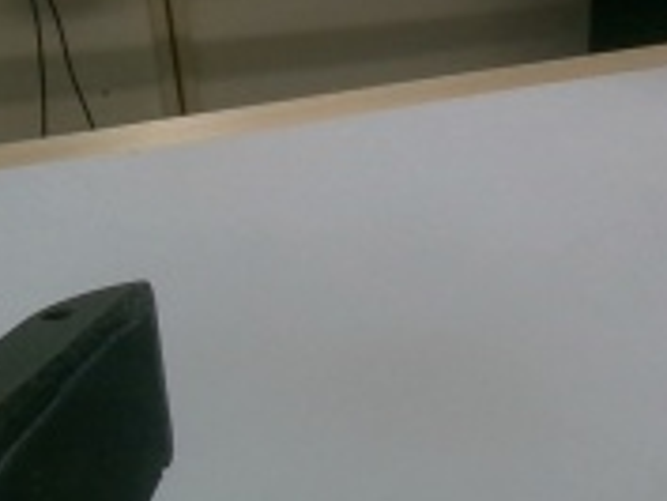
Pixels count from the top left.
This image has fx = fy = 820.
For this photo, is the surface at <58, 190> or the surface at <589, 250> closer to the camera?
The surface at <589, 250>.

Find the distance between the surface at <393, 325> and the camera.
About 29.5 centimetres.

What's the z-distance of the surface at <439, 126> from the camera?
About 46.2 centimetres.

Is it more than 300 centimetres from the camera to the surface at <393, 65>?
No.

What's the range from the camera to the surface at <318, 80>?
About 169.7 centimetres.

Where along the depth axis is the surface at <333, 480>, counting from the camera?
About 23.2 centimetres.

I'm wondering how far the surface at <393, 65> is from the surface at <58, 190>.
About 142.1 centimetres.

Distance, the surface at <439, 126> to the surface at <589, 250>?
About 15.3 centimetres.

